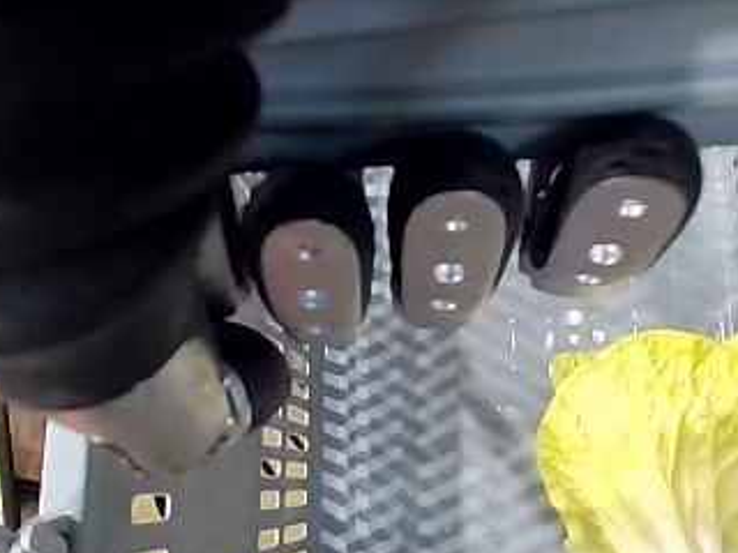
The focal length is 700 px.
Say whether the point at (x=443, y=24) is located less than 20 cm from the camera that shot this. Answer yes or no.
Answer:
Yes.
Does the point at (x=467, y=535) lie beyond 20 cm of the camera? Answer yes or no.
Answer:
Yes.
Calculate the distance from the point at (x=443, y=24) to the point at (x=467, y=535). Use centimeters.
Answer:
28.6 cm.
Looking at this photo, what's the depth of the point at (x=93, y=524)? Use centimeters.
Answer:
15.4 cm.
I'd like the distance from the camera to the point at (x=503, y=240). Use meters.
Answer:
0.084 m.
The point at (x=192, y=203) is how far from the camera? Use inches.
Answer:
2.5 in.
